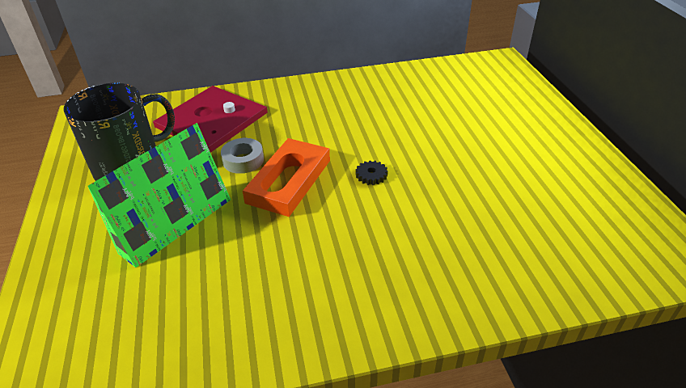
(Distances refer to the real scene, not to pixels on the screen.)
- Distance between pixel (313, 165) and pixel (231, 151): 5.0 inches
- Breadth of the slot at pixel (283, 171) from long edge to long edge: 1.3 inches
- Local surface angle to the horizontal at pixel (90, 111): 90 deg
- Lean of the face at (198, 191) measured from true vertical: 18 deg
